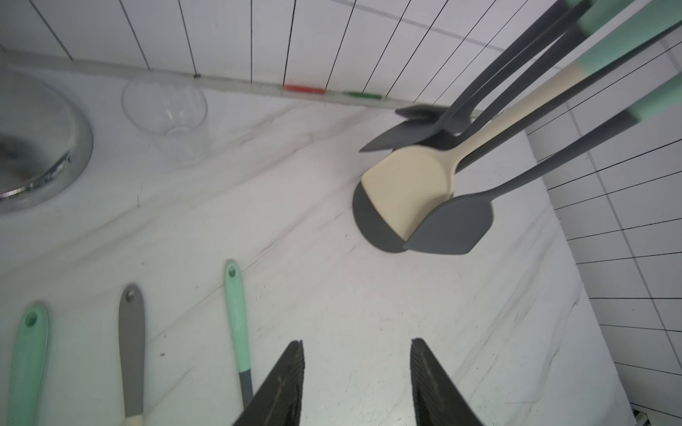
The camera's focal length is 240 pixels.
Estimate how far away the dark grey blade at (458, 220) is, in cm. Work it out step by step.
Real size ≈ 9.1 cm
Edge pixels: (431, 253), (482, 193)
Size in the image = √((482 − 431)² + (253 − 193)²) = 79 px
Depth = focal length × real size ÷ size in the image = 240 × 9.1 ÷ 79 = 27.6 cm
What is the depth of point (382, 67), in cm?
44.4
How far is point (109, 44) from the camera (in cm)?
31.6
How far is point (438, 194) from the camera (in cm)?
25.1
